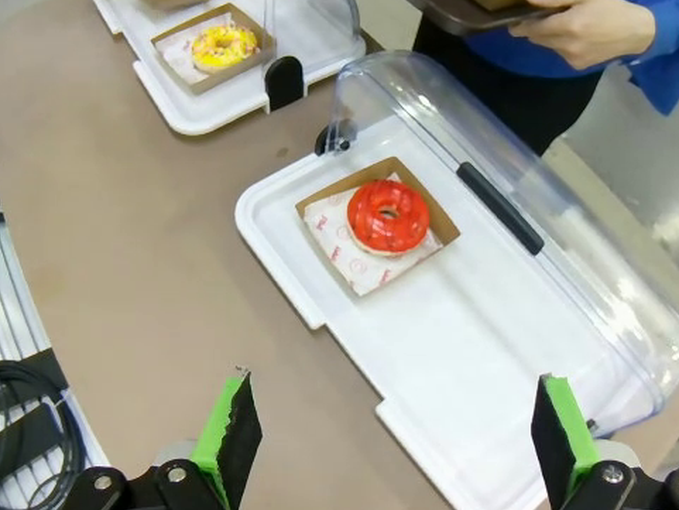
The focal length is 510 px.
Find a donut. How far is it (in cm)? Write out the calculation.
Pixel: (388, 218)
Edge pixels: (347, 217), (428, 217)
Apparent span = 428 - 347 = 81 px
Real span: about 9.0 cm
Distance = focal length * real span / apparent span = 510 * 9.0 / 81 = 56.7 cm
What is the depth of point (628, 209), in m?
1.864
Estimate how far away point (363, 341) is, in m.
0.520
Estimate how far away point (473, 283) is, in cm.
57.2
